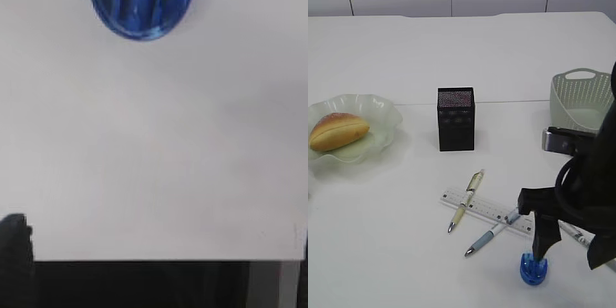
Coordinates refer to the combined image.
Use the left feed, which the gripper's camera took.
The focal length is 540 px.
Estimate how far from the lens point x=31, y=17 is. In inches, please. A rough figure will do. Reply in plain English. Relative to the camera, point x=31, y=17 sits at a depth of 8 inches.
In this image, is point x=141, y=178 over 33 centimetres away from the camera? no
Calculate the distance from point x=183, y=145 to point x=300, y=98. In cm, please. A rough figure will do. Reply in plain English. Point x=183, y=145 and point x=300, y=98 sit about 5 centimetres from each other.
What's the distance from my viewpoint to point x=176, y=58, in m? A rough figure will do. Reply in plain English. In camera coordinates, point x=176, y=58 has a depth of 0.21 metres.
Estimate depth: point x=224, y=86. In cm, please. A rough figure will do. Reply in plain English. From the lens, point x=224, y=86 is about 21 centimetres away.
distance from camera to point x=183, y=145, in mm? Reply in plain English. In camera coordinates, point x=183, y=145 has a depth of 230 millimetres.
